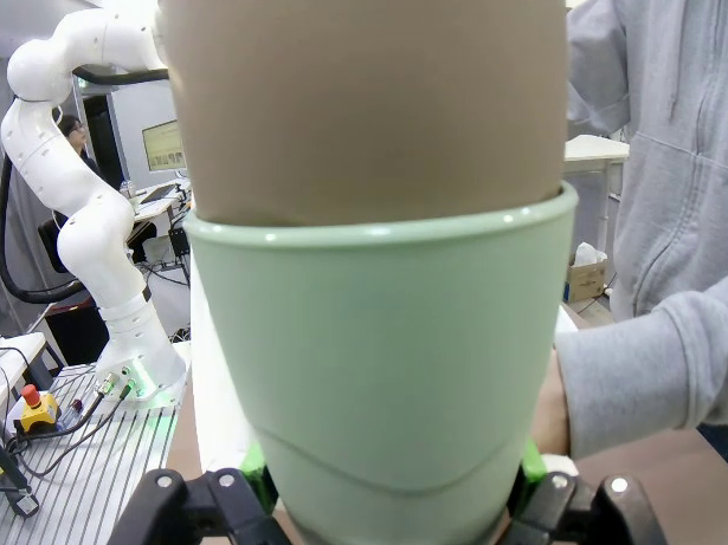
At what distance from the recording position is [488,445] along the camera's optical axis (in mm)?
71

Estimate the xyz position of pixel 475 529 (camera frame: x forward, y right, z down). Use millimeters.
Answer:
(84, 26, 59)

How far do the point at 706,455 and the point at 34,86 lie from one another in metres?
1.071

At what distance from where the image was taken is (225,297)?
6.2cm

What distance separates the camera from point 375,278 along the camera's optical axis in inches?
2.08

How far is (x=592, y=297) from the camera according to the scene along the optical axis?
2.218 metres

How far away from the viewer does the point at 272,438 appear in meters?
0.074

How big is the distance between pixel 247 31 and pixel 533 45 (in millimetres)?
37

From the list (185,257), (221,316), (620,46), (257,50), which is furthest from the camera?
(185,257)

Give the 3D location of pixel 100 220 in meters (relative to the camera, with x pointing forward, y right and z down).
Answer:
(0.638, -0.456, -0.093)

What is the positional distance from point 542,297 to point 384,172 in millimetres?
32

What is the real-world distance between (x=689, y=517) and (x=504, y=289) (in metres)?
0.422

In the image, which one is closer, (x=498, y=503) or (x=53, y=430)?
(x=498, y=503)

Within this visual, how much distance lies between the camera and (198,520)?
3.41 inches

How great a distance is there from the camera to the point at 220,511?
0.271ft

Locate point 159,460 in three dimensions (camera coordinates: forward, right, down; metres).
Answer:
(0.623, -0.352, 0.319)

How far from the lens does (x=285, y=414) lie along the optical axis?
0.068 meters

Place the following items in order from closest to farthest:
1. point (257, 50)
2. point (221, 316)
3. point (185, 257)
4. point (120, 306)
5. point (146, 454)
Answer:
point (257, 50)
point (221, 316)
point (146, 454)
point (120, 306)
point (185, 257)

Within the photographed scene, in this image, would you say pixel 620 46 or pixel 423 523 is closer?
pixel 423 523

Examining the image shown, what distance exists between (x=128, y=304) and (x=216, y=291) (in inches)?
31.10

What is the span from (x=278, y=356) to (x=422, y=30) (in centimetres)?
4.9

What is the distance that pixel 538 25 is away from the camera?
0.157 feet
